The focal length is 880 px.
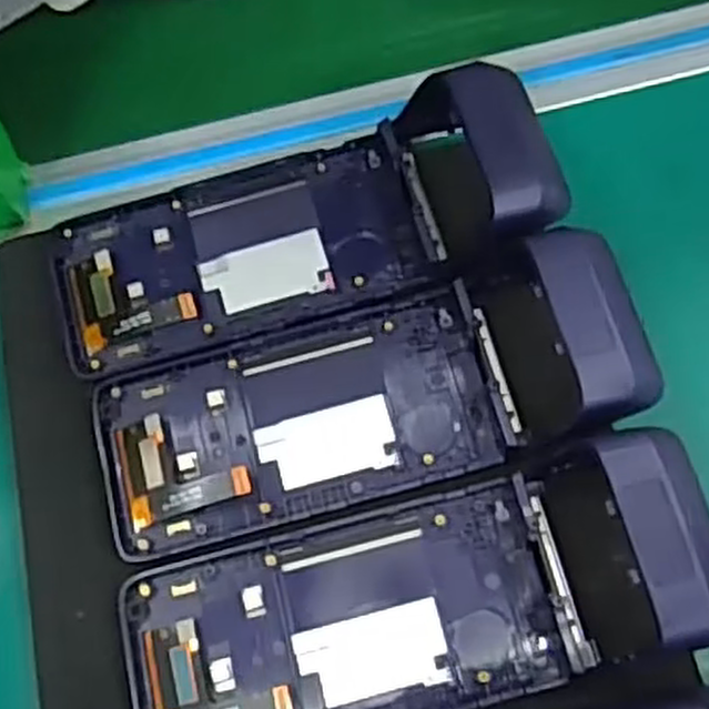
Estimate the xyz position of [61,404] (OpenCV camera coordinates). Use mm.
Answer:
(-125, 21, 381)

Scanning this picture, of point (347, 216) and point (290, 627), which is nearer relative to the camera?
point (290, 627)

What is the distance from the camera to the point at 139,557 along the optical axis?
0.35m

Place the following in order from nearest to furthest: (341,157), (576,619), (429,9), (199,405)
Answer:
1. (576,619)
2. (199,405)
3. (341,157)
4. (429,9)

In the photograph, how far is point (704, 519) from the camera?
0.31 metres

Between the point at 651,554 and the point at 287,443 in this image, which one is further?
the point at 287,443

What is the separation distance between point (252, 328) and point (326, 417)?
0.05 metres

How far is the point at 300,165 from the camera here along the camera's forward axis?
1.364 ft

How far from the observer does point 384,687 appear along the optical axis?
1.086ft

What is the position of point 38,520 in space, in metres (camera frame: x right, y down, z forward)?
(-0.129, 0.068, 0.365)

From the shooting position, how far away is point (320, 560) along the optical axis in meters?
0.35

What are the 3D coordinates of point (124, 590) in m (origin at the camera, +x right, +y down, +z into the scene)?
(-0.090, 0.093, 0.348)

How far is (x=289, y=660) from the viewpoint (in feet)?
1.10

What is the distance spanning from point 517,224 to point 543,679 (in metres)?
0.18

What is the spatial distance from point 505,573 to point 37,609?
18.6cm

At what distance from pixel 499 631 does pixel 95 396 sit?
19.3cm

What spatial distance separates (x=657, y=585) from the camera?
29.4 cm

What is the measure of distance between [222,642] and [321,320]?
139mm

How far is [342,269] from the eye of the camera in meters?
0.39

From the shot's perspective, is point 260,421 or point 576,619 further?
point 260,421

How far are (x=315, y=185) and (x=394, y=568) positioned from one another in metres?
0.18

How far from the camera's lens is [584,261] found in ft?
1.12

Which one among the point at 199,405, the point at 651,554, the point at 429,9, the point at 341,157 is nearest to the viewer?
the point at 651,554
